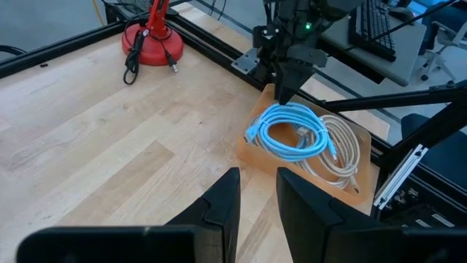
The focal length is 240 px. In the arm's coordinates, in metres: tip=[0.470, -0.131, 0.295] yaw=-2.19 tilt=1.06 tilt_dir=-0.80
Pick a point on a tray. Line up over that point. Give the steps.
Tray: at (252, 147)
Going straight down, the gripper lands: below the picture
Gap right in the picture ~ 0.097 m
Gap up in the picture ~ 0.203 m
Picture right, in the arm's axes = (cos(yaw), sin(yaw)) = (cos(-2.19), sin(-2.19)) = (-0.580, -0.814)
Picture up, in the arm's axes = (-sin(yaw), cos(yaw)) = (0.814, -0.580)
Move = gap right * picture right + gap up * picture up = 0.097 * (-0.580, -0.814) + 0.203 * (0.814, -0.580) = (0.109, -0.197) m
New position = tip + move = (0.470, -0.131) + (0.109, -0.197) = (0.579, -0.328) m
Length of the move = sqrt(0.109**2 + (-0.197)**2) = 0.225 m
Lined up before the move (within 0.02 m)? 0.225 >= 0.02, so no
